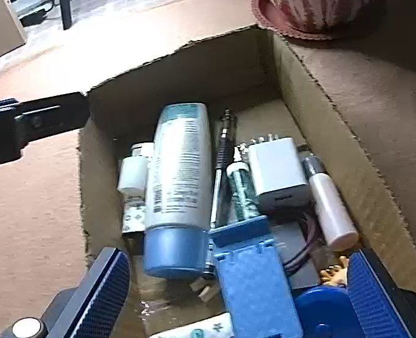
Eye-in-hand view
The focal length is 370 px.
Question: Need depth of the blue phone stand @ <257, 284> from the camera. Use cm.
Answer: Its depth is about 20.1 centimeters.

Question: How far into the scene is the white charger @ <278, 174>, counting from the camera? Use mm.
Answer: It's about 243 millimeters away.

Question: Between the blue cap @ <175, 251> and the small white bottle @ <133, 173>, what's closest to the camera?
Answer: The blue cap is nearer the lens.

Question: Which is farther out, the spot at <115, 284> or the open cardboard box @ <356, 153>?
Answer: Probably the open cardboard box @ <356, 153>.

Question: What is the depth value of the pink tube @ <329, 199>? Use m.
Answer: Estimated at 0.232 meters.

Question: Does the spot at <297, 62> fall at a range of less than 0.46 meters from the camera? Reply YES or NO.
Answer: YES.

